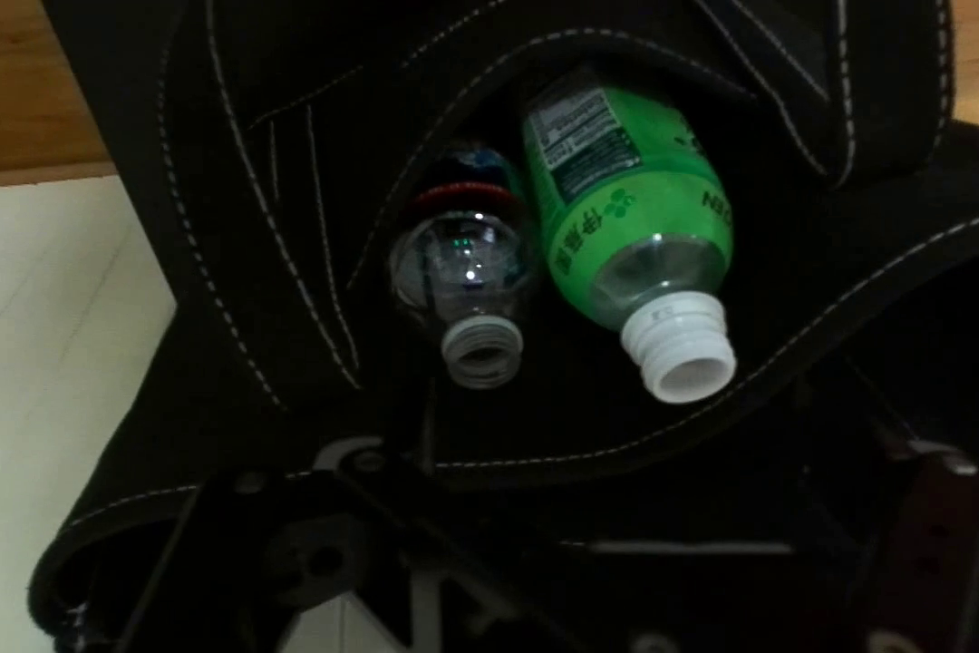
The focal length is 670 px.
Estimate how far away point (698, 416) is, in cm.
22.6
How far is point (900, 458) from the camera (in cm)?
12.5
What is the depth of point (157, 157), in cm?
44.3
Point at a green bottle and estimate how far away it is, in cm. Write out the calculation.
Location: (637, 191)
Edges: (545, 254), (732, 219)
Size in pixels = sqrt((732 - 545)**2 + (254 - 219)**2) = 190 px
Physical size ~ 6.1 cm
Depth = focal length * physical size / size in pixels = 670 * 6.1 / 190 = 21.5 cm
